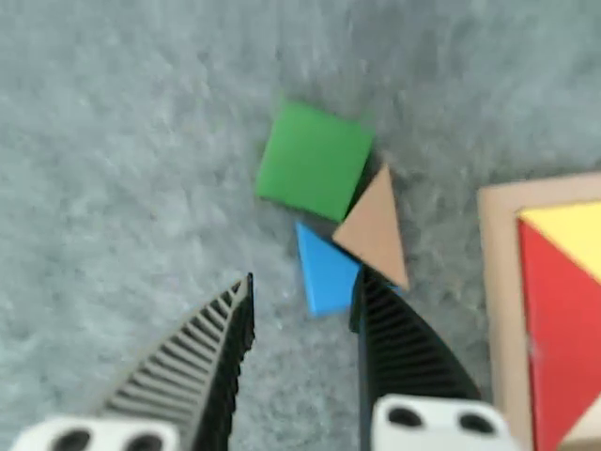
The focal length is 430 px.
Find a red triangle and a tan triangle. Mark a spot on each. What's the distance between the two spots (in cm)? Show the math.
Red triangle: pixel (562, 295), depth ≈ 15.6 cm
Tan triangle: pixel (368, 234), depth ≈ 15.3 cm
Difference across the image ≈ 7.5 cm
Depth difference = 15.6 - 15.3 = 0.3 cm
Distance = √(difference across the image² + depth difference²) = √(7.5² + 0.3²) = 7.5 cm
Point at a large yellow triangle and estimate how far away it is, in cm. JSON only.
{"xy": [570, 225], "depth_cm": 15.6}
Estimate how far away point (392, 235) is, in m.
0.153
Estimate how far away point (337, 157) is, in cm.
15.0
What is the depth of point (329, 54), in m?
0.157
